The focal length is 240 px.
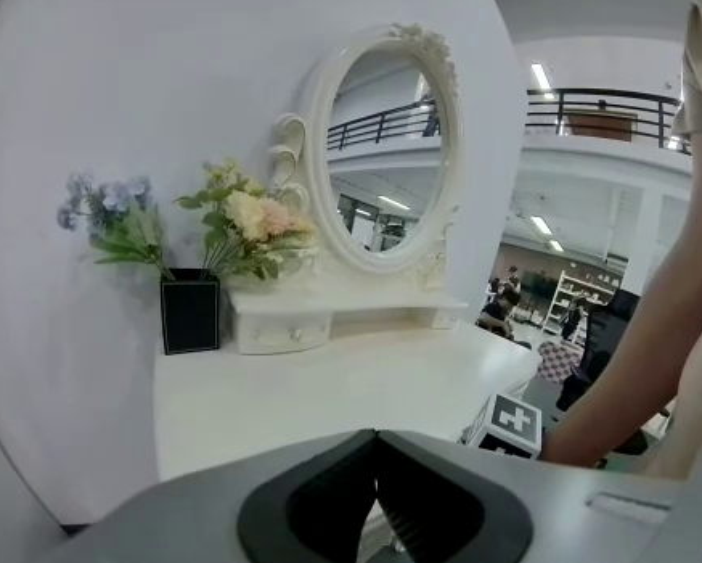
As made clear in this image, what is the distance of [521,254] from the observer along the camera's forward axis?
182.40 inches

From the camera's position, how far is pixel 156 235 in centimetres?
33.9

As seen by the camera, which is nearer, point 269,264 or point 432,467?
point 432,467

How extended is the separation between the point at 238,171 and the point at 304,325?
0.303 m

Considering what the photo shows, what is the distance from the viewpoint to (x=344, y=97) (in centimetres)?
52.9

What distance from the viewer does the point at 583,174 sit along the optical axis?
6.889 ft

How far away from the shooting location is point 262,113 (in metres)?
0.441

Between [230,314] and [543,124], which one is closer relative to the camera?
[230,314]

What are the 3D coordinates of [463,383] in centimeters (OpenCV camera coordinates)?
(22.9, 20.6, 43.6)

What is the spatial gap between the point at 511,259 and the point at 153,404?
5.934m

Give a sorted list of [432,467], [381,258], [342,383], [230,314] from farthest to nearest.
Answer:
[381,258]
[230,314]
[342,383]
[432,467]

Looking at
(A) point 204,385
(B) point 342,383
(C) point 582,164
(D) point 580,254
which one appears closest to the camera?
(A) point 204,385

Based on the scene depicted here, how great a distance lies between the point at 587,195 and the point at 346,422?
4.274 metres

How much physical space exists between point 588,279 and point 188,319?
593.0 cm

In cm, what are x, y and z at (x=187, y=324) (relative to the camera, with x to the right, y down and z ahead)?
(-26.5, 6.2, 35.3)

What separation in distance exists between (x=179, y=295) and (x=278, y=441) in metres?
0.262

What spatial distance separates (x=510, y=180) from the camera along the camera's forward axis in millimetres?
1151

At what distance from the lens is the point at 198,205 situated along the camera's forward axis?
370 mm

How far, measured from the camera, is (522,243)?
4.530m

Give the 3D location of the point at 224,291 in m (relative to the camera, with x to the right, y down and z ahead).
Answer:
(-0.238, 0.016, 0.435)

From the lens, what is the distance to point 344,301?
506 millimetres

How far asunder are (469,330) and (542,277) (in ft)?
16.215

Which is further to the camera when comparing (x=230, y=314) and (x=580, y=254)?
(x=580, y=254)
